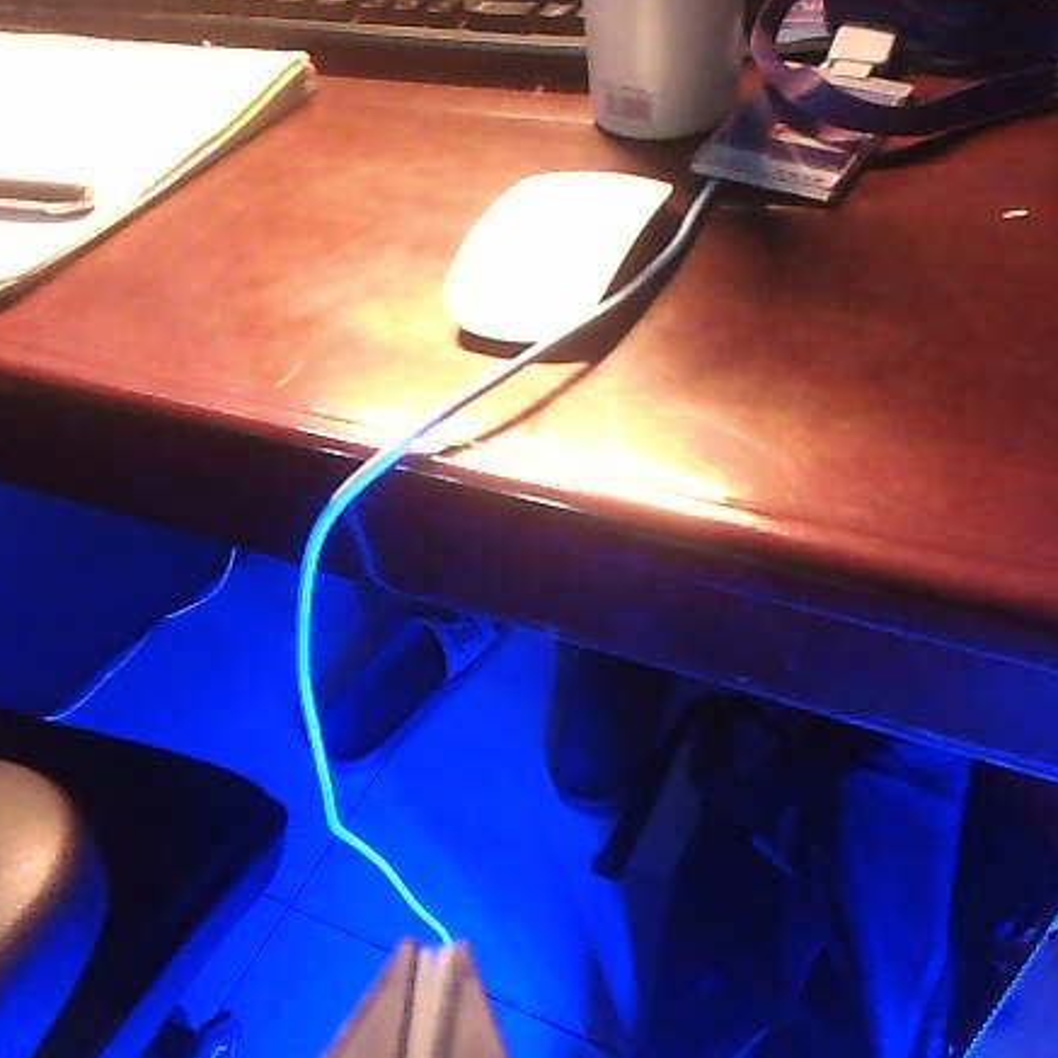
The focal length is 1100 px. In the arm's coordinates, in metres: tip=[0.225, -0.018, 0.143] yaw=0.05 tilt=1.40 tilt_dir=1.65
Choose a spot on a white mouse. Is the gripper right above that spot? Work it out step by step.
White mouse: pixel (555, 255)
Spot straight below the gripper: below the image
Gap right in the image ≈ 0.000 m
Gap up in the image ≈ 0.307 m
Image right, in the arm's axes = (cos(yaw), sin(yaw)) = (cos(0.05), sin(0.05)) = (0.999, 0.050)
Image up, in the arm's axes = (-sin(yaw), cos(yaw)) = (-0.050, 0.999)
Move = gap right × image right + gap up × image up = 0.000 × (0.999, 0.050) + 0.307 × (-0.050, 0.999) = (-0.015, 0.307) m
New position = tip + move = (0.225, -0.018) + (-0.015, 0.307) = (0.210, 0.289) m
Distance to move = √((-0.015)² + 0.307²) = 0.307 m
Lined up (within 0.02 m)? 0.307 ≥ 0.02, so no
